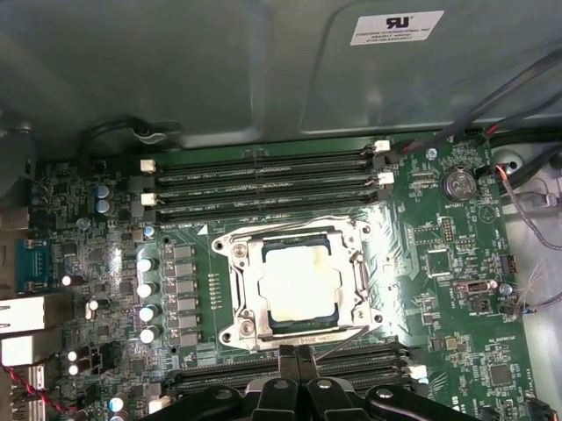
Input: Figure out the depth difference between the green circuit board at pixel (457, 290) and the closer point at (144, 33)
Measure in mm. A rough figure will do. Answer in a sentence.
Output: Seen from the camera, the green circuit board at pixel (457, 290) lies further off than the point at (144, 33) by about 104 millimeters.
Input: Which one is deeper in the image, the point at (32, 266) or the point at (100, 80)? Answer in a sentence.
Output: As for the point at (100, 80) and the point at (32, 266), the farther away is the point at (32, 266).
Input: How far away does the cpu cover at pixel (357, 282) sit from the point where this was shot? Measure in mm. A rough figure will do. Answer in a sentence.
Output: The cpu cover at pixel (357, 282) is at a depth of 213 millimeters.
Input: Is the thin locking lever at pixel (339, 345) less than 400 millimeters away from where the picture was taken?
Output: Yes
